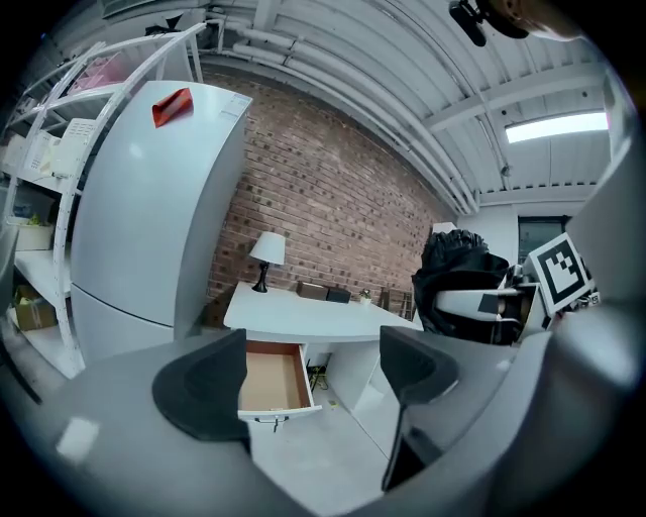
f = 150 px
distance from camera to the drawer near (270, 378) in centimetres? 51.9 cm
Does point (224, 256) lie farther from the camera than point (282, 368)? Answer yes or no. Yes
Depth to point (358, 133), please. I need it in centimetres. 132.6 cm
